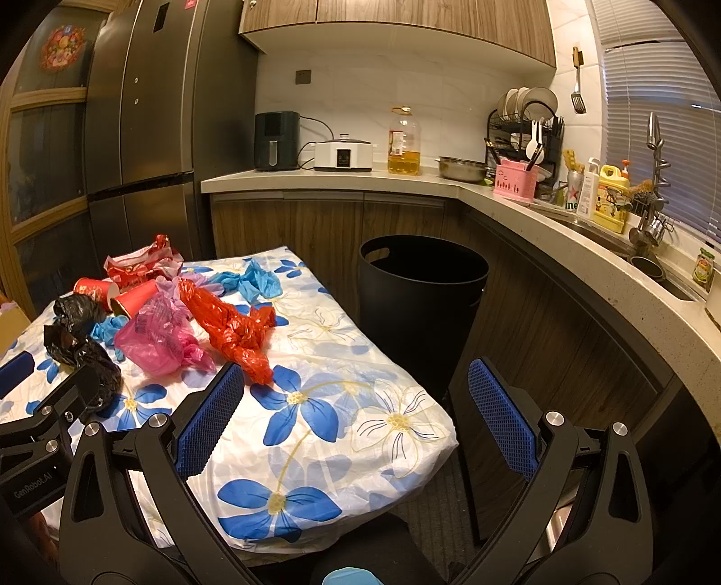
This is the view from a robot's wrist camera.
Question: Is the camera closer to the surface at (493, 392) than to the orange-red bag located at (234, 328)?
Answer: yes

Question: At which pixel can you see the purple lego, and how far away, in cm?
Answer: I can't see the purple lego here.

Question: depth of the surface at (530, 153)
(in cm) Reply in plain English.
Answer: The distance between the lens and the surface at (530, 153) is 88.6 cm.

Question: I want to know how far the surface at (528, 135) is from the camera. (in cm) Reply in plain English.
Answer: The surface at (528, 135) is at a depth of 90.7 cm.

